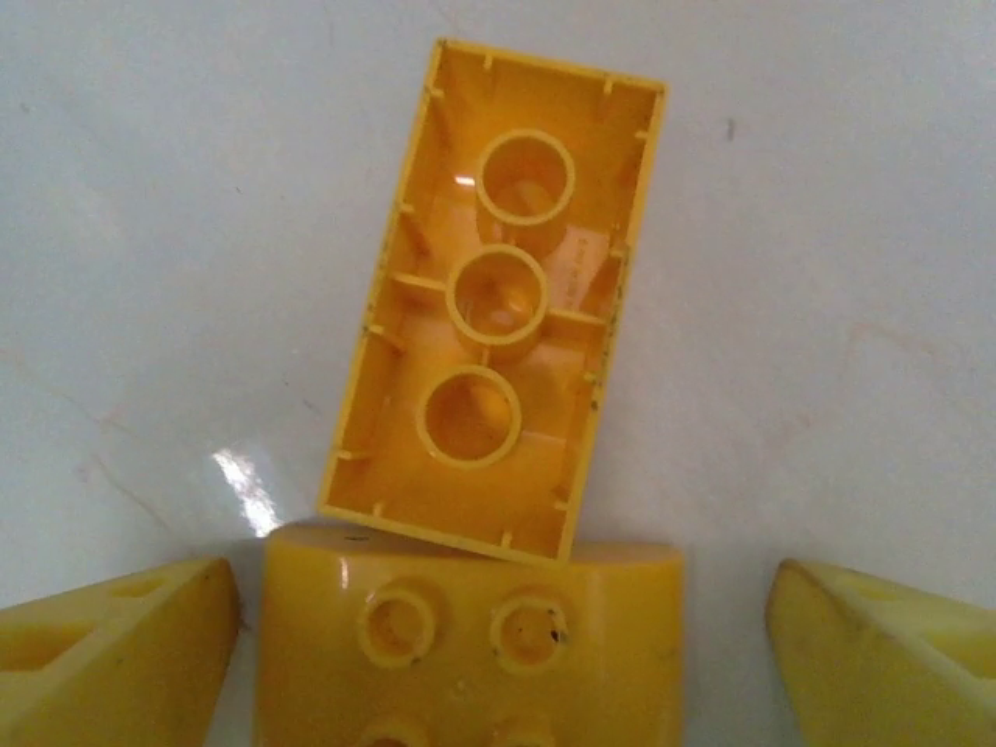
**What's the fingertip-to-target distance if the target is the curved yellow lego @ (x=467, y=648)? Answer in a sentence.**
The curved yellow lego @ (x=467, y=648) is located 1.9 cm from the end effector's fingertips.

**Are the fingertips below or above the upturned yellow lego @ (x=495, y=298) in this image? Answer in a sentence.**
The fingertips appear below the upturned yellow lego @ (x=495, y=298) in the image.

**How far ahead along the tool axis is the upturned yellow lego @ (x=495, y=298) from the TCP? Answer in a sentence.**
For the fingertips to be even with the upturned yellow lego @ (x=495, y=298), the arm must advance 1.7 cm.

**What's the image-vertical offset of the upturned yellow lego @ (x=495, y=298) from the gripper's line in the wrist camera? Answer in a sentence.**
Aligning the fingers with the upturned yellow lego @ (x=495, y=298), as seen in the wrist camera, takes a vertical move of 4.2 cm up.

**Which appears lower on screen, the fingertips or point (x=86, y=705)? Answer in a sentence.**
Point (x=86, y=705) is lower in the image.

